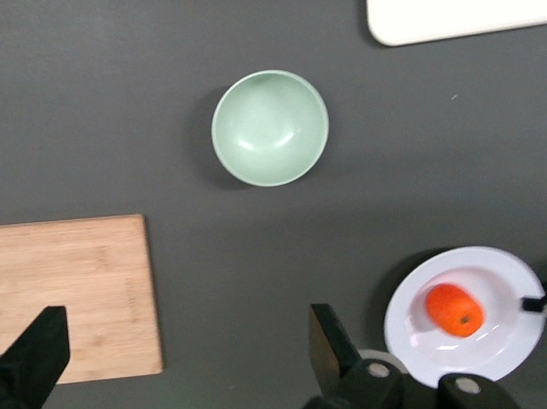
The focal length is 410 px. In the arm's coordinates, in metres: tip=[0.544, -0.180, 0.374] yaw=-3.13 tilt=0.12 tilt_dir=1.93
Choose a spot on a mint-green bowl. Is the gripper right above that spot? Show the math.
Mint-green bowl: at (270, 118)
Spot straight below the gripper: (195, 164)
Offset right in the image ≈ 0.097 m
Offset up in the image ≈ 0.058 m
Image right, in the arm's axes = (cos(yaw), sin(yaw)) = (cos(-3.13), sin(-3.13)) = (-1.000, -0.012)
Image up, in the arm's axes = (-sin(yaw), cos(yaw)) = (0.012, -1.000)
Move = offset right * image right + offset up * image up = 0.097 * (-1.000, -0.012) + 0.058 * (0.012, -1.000) = (-0.096, -0.059) m
Target = tip + move = (0.544, -0.180) + (-0.096, -0.059) = (0.448, -0.239) m
Length of the move = sqrt((-0.096)^2 + (-0.059)^2) = 0.113 m
Lined up (within 0.02 m)? 0.113 >= 0.02, so no
